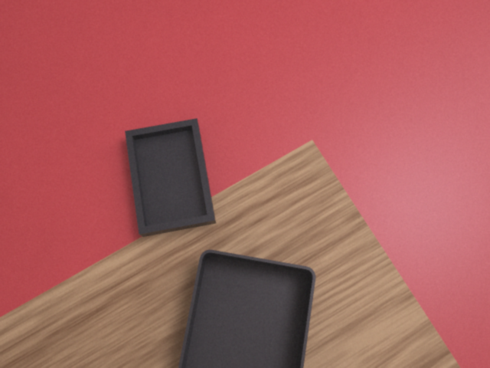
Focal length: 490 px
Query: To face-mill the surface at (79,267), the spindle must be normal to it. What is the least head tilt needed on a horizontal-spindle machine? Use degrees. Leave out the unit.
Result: 88
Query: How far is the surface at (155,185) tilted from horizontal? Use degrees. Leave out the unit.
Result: 0
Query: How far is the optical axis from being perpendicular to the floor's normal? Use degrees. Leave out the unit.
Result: 76
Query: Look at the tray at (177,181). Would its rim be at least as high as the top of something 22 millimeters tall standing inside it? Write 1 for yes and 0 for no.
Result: 0
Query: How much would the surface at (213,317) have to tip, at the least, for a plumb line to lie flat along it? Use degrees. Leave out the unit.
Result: 90
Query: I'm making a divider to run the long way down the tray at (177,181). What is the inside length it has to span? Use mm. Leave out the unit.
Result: 81
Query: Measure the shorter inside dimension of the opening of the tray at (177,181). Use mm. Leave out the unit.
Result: 53
